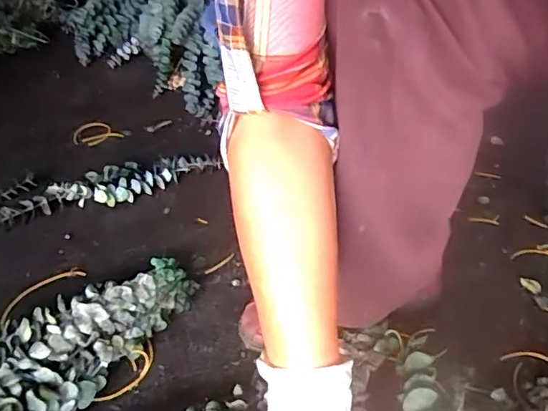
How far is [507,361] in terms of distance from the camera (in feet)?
1.739

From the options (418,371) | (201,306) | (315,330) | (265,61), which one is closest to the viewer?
(265,61)

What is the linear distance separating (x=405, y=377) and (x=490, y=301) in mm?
208

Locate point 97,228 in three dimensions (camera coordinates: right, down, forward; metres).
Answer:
(-0.242, 0.031, 0.741)

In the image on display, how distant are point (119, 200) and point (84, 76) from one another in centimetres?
45.4

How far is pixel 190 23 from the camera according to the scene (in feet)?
3.527

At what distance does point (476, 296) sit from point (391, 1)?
43.4cm

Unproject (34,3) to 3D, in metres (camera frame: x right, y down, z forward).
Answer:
(-0.585, -0.495, 1.324)

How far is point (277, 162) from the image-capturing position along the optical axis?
0.327 metres

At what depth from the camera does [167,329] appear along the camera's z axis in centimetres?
58.9

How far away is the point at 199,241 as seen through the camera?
69.2 centimetres

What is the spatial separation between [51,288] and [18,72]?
2.193 feet

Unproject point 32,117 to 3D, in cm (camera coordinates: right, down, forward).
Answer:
(-44.6, -16.2, 100.1)

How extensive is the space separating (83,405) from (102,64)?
80.0cm

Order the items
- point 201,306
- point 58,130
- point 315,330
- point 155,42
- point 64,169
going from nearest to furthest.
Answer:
point 315,330 < point 201,306 < point 64,169 < point 58,130 < point 155,42

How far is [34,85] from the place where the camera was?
43.07 inches

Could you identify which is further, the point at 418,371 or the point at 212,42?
the point at 212,42

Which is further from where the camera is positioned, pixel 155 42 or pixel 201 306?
pixel 155 42

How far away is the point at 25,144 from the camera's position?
92.2 centimetres

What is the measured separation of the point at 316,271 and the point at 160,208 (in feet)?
1.520

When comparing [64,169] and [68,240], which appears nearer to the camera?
[68,240]

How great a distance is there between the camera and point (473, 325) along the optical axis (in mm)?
568

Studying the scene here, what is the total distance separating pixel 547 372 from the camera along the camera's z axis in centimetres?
51.8
